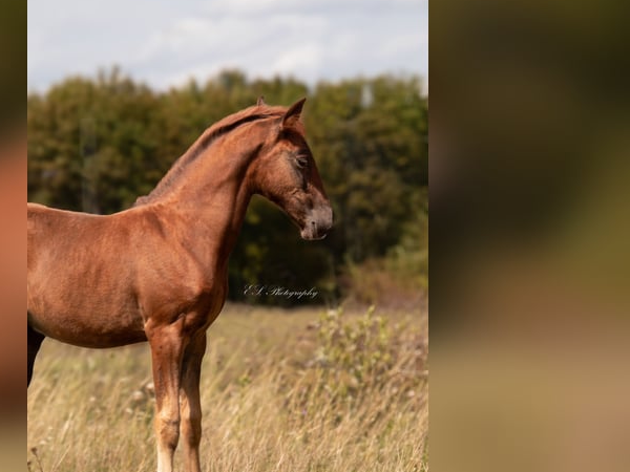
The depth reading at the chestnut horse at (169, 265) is 4.71 metres.
